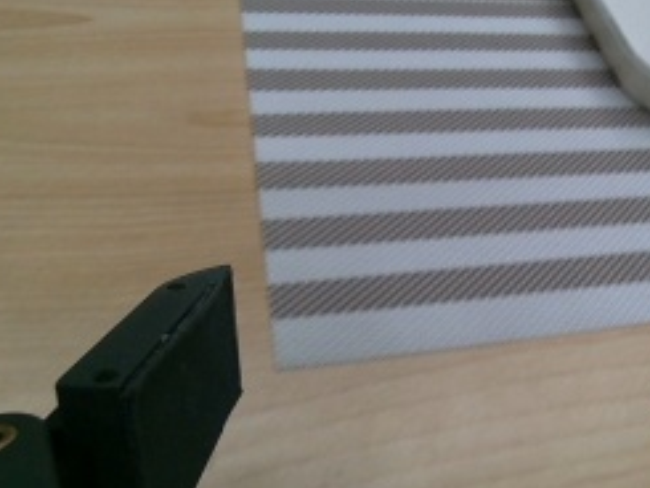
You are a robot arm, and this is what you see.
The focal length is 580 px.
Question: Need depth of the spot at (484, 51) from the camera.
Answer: About 23.6 centimetres

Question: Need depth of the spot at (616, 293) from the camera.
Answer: About 17.2 centimetres

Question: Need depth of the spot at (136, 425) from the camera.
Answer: About 6.6 centimetres

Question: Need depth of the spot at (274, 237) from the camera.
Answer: About 17.6 centimetres

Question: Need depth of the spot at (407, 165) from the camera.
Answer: About 19.6 centimetres

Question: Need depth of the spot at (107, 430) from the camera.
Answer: About 6.6 centimetres

